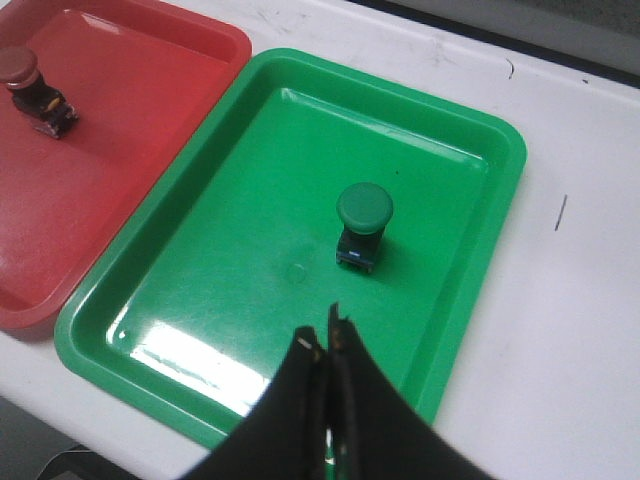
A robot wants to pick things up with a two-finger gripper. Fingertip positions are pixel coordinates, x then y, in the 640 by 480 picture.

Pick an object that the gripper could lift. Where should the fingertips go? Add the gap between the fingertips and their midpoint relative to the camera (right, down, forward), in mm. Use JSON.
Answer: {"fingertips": [[320, 219], [402, 233]], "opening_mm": 60, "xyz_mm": [32, -2, 357]}

